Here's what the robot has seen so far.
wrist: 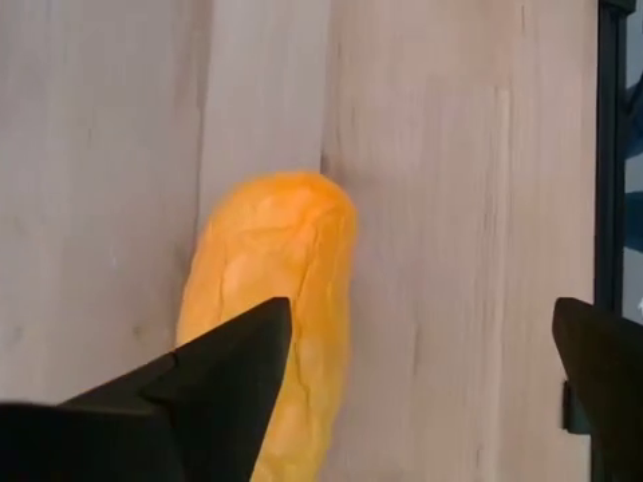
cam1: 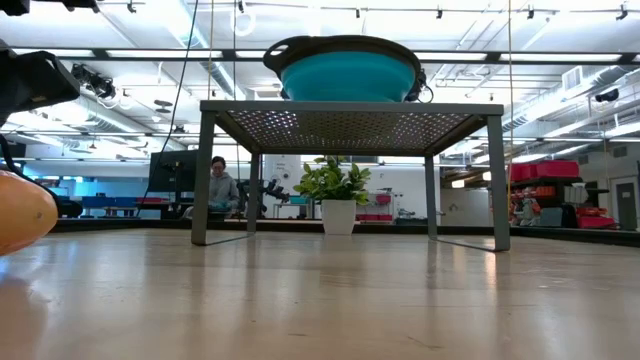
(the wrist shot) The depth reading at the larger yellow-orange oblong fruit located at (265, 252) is 5.1 inches.
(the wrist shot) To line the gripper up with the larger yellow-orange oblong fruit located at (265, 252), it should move 1.8 inches to the left and 0.3 inches up.
